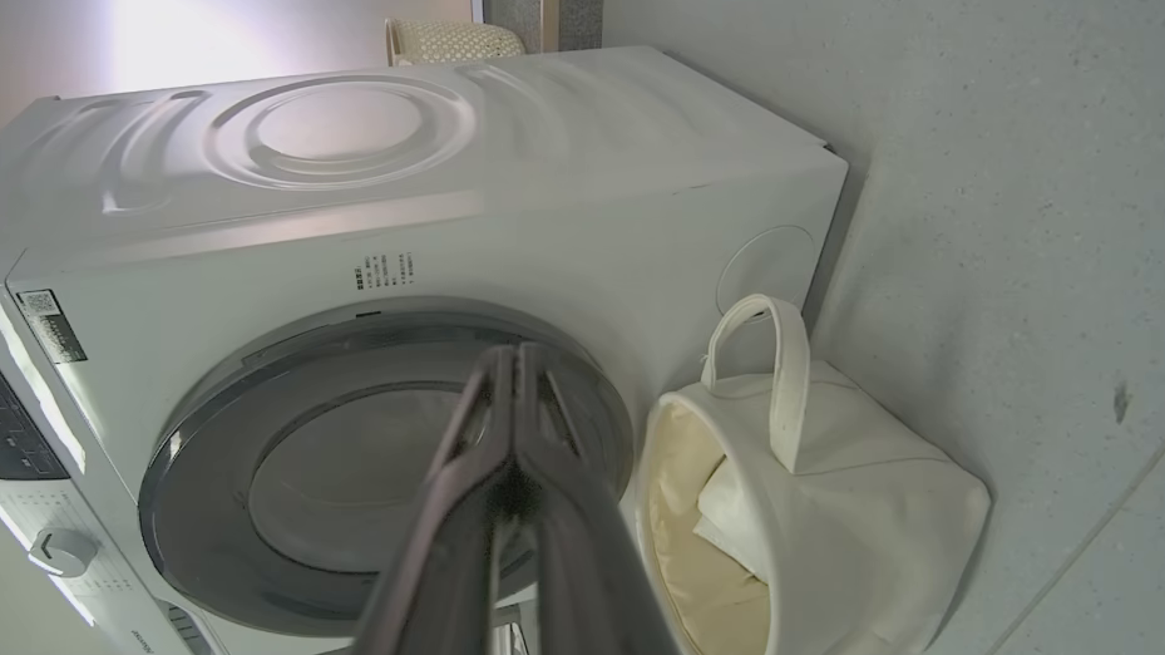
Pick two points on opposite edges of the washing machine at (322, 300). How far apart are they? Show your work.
Actual size: about 89.7 cm
Edge pixels: (18, 536), (648, 49)
Apparent size = sqrt((648 - 18)^2 + (536 - 49)^2) = 796 px
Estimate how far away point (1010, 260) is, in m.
0.453
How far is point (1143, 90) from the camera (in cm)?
35.4
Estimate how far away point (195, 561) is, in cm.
58.4
